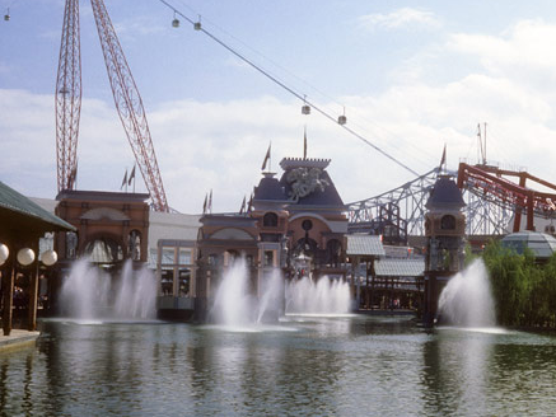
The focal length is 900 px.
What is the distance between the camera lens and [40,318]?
65.8 meters

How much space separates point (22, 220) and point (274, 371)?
11.5 metres

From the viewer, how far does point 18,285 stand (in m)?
77.8

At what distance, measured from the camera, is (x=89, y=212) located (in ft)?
257

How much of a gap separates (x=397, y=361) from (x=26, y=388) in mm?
14326

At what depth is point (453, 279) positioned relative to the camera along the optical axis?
2853 inches

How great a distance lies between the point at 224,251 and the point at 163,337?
33.8 metres

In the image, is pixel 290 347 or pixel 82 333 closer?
pixel 290 347

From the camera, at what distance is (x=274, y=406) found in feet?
65.1

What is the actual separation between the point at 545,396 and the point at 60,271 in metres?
57.9

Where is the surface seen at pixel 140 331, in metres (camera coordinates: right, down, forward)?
(-7.54, 6.76, 50.61)

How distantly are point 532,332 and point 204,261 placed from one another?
31230 millimetres

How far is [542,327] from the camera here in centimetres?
6070

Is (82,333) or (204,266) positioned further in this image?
(204,266)

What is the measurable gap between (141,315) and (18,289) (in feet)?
32.1

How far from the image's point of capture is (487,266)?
218 feet

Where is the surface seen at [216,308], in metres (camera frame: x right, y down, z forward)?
(-4.50, 7.39, 67.62)

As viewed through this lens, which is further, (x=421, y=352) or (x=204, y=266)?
(x=204, y=266)

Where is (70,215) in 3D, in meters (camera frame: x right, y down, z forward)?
(-17.52, 0.57, 77.96)

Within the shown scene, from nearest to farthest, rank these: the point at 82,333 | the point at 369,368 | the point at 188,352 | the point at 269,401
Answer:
the point at 269,401 → the point at 369,368 → the point at 188,352 → the point at 82,333

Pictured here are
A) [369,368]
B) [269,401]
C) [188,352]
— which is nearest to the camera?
[269,401]

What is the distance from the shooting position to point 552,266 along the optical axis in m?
61.5

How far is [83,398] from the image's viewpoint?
20.4m
